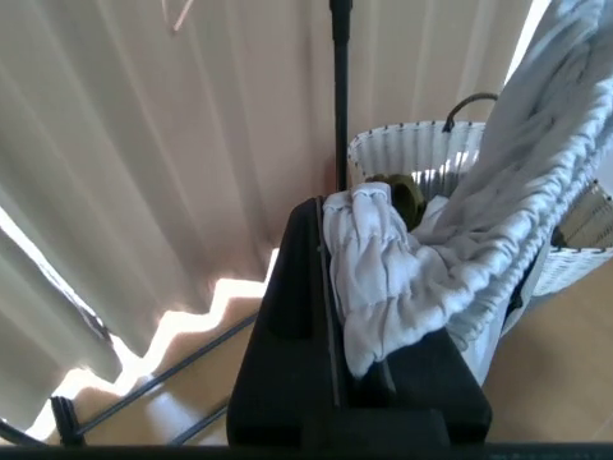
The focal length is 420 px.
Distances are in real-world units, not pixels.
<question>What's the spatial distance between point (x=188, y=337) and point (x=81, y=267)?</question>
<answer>Approximately 38.5cm.</answer>
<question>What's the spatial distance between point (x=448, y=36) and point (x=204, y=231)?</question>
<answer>Approximately 77.5cm.</answer>
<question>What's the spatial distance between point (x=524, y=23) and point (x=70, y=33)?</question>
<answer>Approximately 119.1cm.</answer>
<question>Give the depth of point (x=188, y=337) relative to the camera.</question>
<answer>I'd say 110.3cm.</answer>
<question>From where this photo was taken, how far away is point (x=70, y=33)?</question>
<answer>56.7cm.</answer>
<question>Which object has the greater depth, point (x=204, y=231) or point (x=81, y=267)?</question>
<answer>That's point (x=204, y=231).</answer>
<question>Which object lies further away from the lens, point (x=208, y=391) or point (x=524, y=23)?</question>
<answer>Point (x=524, y=23), I'd say.</answer>
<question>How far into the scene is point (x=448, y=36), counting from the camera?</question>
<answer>About 104.0cm.</answer>
